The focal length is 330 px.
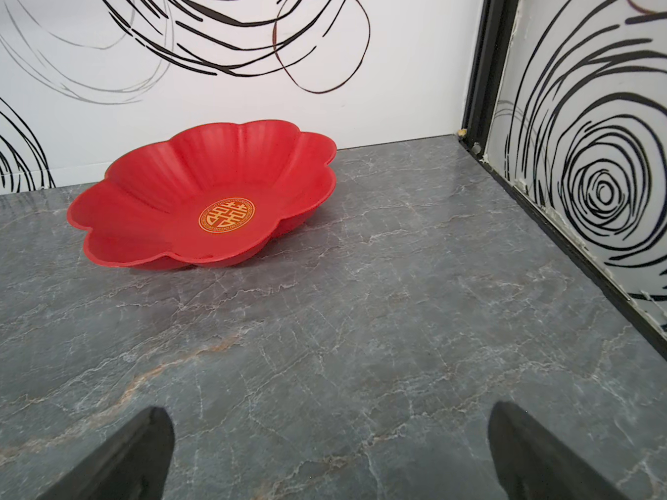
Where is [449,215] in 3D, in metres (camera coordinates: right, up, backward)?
(0.114, 0.032, -0.330)

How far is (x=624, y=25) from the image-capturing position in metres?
0.265

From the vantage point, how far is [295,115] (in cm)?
45.8

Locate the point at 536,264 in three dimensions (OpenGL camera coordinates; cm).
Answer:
(16.6, -1.0, -27.6)

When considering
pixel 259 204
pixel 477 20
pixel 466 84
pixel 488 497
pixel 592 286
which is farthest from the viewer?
pixel 466 84

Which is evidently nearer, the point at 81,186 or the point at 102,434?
the point at 102,434

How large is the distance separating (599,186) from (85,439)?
1.459 feet

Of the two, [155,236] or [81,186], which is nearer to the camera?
[155,236]

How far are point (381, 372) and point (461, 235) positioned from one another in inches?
5.99

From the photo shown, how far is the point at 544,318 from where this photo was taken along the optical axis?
0.240 metres

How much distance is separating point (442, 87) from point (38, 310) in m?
0.509

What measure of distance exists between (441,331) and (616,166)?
22.0 centimetres

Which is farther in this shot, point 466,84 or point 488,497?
point 466,84

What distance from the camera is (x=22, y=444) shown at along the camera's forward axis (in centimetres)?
20.3

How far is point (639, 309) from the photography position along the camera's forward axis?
0.294 m

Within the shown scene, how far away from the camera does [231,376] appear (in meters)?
0.225

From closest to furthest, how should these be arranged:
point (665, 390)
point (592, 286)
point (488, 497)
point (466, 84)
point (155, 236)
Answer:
point (488, 497) < point (665, 390) < point (592, 286) < point (155, 236) < point (466, 84)

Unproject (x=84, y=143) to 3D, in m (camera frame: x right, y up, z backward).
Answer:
(-0.346, 0.140, -0.451)

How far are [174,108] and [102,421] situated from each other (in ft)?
1.206

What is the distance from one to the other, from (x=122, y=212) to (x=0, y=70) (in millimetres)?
273

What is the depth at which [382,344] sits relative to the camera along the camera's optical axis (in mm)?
235

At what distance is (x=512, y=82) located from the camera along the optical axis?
418mm

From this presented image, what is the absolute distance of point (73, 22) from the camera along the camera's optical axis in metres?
0.371
